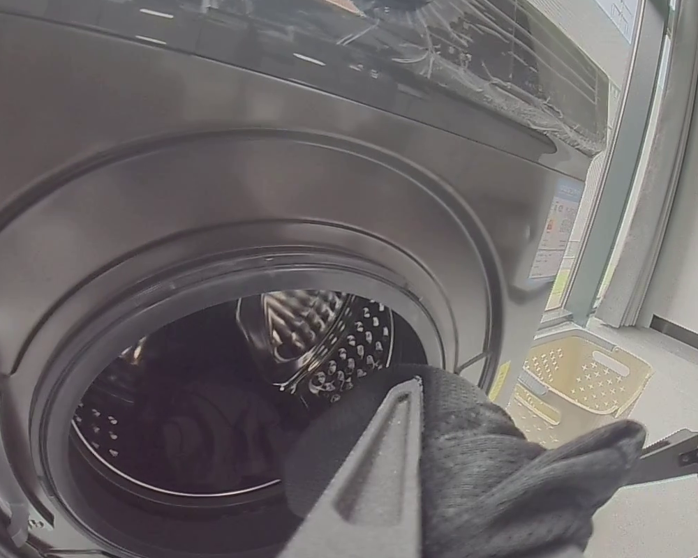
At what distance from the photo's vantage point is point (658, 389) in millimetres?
1253

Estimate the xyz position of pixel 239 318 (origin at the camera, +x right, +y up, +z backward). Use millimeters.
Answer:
(-157, -59, -531)

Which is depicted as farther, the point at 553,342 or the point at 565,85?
the point at 553,342

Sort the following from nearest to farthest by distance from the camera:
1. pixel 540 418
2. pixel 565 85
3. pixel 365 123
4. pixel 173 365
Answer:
pixel 365 123
pixel 565 85
pixel 173 365
pixel 540 418

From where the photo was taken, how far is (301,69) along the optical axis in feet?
0.50

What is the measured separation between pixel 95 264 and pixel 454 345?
284 millimetres

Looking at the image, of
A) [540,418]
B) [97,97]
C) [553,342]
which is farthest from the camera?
[553,342]

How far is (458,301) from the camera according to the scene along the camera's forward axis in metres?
0.30

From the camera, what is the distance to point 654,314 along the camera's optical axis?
181.6cm

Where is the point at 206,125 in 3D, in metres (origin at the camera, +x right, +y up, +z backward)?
(-0.067, 0.066, -0.152)

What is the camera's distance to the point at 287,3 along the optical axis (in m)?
0.13

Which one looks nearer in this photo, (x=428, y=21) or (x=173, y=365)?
(x=428, y=21)

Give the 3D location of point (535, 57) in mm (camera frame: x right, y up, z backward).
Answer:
(137, 164, -214)

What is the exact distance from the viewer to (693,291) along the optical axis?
5.258 ft

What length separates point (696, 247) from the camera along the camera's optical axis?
154.3cm

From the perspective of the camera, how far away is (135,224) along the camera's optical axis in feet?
0.54

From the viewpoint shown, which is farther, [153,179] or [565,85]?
[565,85]

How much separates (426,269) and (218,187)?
0.525 feet

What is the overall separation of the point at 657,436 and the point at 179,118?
1521 mm

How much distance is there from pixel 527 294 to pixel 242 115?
31.3 cm

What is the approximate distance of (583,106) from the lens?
262mm

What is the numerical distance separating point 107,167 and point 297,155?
0.09 metres

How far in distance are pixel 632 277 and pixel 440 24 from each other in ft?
7.03
